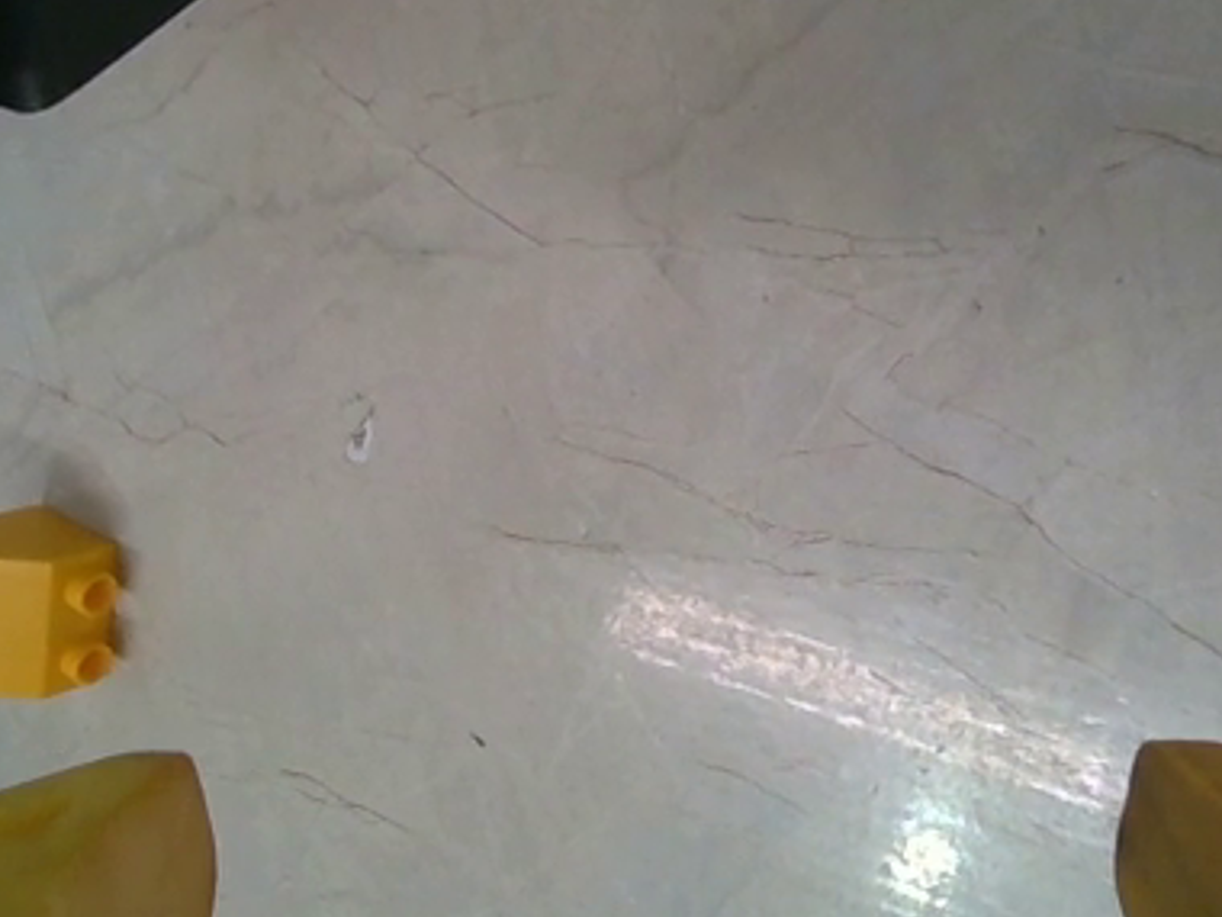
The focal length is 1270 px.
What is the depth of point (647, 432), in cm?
19.7
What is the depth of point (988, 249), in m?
0.166
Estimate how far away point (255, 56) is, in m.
0.236
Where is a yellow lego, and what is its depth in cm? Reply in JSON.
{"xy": [8, 596], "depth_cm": 25.7}
